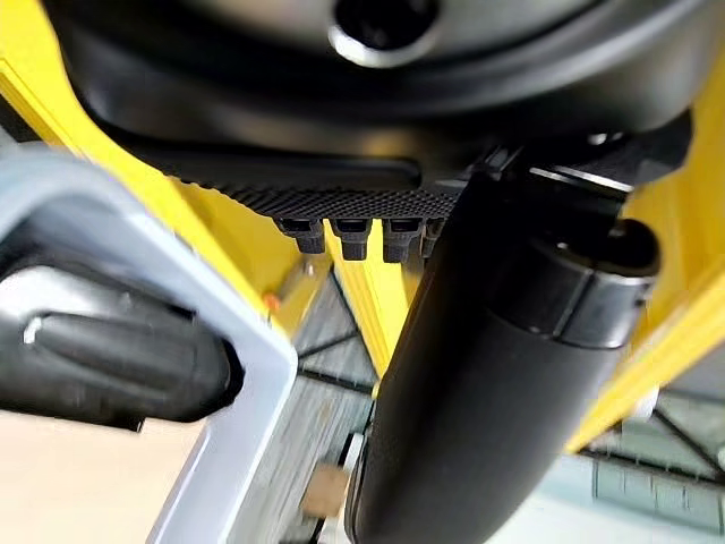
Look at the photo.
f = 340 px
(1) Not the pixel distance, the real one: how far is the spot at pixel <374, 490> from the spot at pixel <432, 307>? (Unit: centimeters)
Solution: approx 5.1 centimeters
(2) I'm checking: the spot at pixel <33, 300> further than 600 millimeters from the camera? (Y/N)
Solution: N
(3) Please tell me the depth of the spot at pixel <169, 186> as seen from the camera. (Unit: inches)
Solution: About 23.0 inches from the camera.
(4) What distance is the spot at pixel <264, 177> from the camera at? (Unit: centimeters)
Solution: I'd say 6.4 centimeters.
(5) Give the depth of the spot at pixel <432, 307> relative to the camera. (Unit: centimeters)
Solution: 6.4 centimeters from the camera.
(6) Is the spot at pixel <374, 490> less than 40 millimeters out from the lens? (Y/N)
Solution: N
